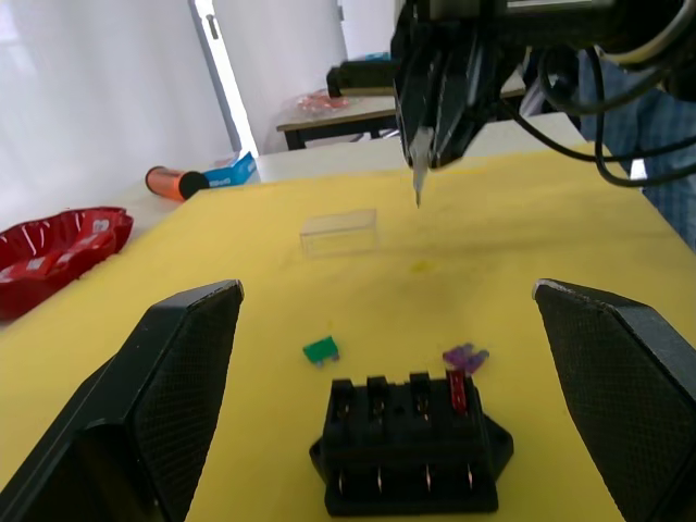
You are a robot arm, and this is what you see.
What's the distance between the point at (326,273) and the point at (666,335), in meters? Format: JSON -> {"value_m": 0.273}
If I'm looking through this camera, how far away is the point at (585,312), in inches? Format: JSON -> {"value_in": 3.2}
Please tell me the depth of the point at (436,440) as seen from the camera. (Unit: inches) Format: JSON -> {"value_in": 6.0}
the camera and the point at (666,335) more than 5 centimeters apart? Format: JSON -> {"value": true}
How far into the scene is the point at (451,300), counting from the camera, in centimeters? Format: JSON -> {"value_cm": 26.5}
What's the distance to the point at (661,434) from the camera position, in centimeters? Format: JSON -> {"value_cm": 6.0}
